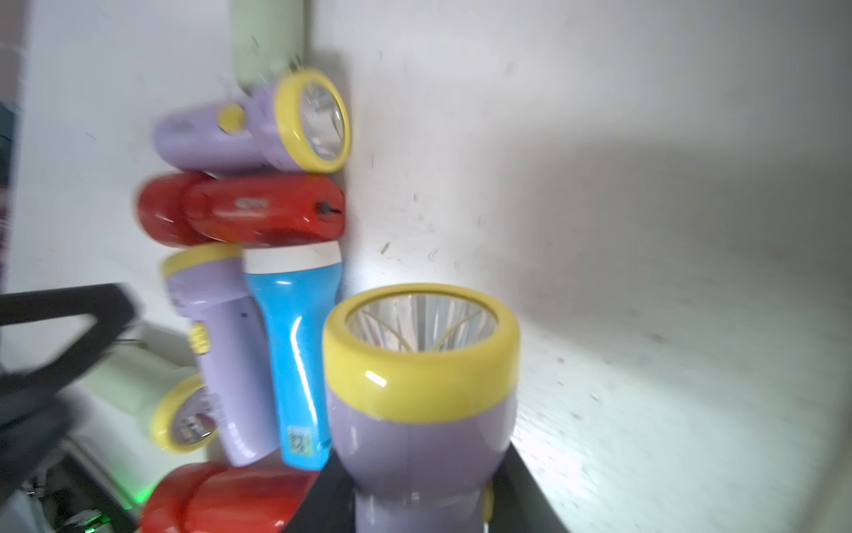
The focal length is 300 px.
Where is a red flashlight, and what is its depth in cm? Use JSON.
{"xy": [279, 209], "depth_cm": 14.8}
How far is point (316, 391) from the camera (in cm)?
15.6
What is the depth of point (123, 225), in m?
0.25
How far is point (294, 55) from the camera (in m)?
0.16
